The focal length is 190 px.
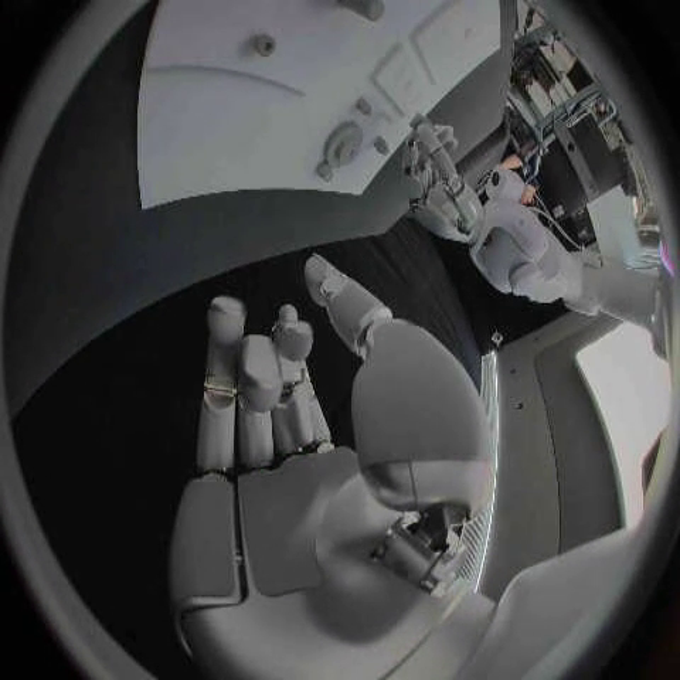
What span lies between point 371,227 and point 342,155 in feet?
1.447

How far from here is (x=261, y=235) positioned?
0.948 ft

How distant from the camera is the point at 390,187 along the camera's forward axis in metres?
0.428

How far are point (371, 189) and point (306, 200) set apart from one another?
188mm

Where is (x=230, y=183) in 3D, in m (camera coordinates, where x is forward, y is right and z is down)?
(0.163, -0.114, -0.136)

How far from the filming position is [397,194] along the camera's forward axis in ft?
1.609

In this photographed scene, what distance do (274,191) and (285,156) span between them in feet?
0.168

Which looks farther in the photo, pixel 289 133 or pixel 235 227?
pixel 235 227

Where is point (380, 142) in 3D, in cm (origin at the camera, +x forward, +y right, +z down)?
(23.7, 7.3, -25.2)

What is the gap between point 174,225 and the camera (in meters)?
0.153

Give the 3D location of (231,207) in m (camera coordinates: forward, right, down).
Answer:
(0.197, -0.129, -0.132)

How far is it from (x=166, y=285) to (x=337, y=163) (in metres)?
0.280

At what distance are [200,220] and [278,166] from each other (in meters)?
0.107

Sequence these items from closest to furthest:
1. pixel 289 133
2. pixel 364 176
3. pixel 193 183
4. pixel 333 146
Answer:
pixel 193 183
pixel 289 133
pixel 333 146
pixel 364 176

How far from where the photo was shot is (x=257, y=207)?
9.01 inches

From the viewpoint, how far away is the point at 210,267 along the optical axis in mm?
254

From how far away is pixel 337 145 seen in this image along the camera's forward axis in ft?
0.648

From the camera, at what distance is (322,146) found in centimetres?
19.9

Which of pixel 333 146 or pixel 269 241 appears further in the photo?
pixel 269 241

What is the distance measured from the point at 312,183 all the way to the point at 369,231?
0.427 metres

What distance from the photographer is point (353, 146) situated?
206 mm

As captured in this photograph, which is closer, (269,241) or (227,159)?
(227,159)

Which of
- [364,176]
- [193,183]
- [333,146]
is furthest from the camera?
[364,176]
